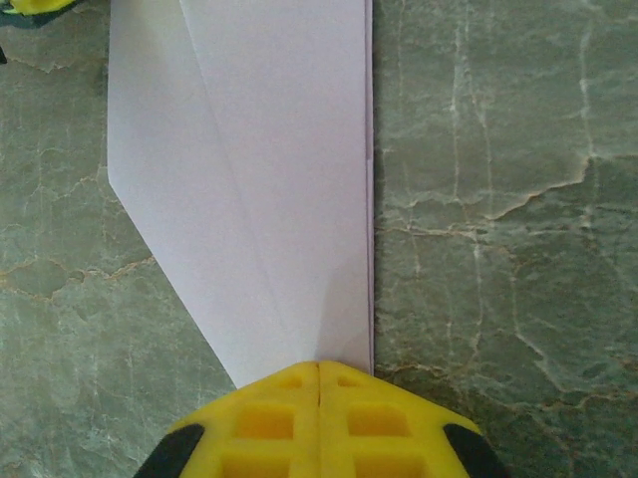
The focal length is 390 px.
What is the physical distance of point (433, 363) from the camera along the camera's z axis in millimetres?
81

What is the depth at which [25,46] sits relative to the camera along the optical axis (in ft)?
0.532

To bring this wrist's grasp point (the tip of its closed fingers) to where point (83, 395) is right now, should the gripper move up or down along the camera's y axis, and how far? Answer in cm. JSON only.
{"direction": "down", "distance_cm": 2.7}

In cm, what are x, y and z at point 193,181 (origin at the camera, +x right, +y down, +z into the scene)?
(-3.8, -1.6, 11.4)

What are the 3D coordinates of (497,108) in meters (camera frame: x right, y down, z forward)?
(0.033, -0.024, 0.073)

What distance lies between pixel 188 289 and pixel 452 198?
81 mm

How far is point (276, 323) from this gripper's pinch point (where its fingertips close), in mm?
19

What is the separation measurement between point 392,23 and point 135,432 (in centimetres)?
14.9

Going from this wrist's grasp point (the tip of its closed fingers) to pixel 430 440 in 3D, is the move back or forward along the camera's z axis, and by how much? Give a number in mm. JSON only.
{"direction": "back", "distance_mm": 34}

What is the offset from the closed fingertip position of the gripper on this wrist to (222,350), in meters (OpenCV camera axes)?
(-0.029, -0.002, 0.018)

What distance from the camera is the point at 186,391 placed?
0.120 metres

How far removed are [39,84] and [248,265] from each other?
0.131m

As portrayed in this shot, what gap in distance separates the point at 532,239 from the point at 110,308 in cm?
13.6

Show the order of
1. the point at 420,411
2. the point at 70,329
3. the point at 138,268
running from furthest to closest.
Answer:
the point at 70,329 > the point at 138,268 > the point at 420,411

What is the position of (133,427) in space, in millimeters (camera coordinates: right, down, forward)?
(-66, 67, 134)

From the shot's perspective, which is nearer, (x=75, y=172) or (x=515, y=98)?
(x=515, y=98)

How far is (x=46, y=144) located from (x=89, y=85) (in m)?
0.037

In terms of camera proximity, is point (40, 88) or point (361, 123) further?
point (40, 88)

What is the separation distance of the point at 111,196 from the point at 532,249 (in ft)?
0.430

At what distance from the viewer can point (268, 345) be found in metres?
0.102

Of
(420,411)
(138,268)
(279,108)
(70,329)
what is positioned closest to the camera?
(420,411)

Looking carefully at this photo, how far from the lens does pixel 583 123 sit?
0.067 m

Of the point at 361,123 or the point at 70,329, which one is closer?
the point at 361,123

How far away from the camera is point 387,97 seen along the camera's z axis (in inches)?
3.31

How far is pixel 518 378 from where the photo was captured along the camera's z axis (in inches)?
2.88

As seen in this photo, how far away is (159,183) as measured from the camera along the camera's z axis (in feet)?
0.402

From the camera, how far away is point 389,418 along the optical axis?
0.235ft
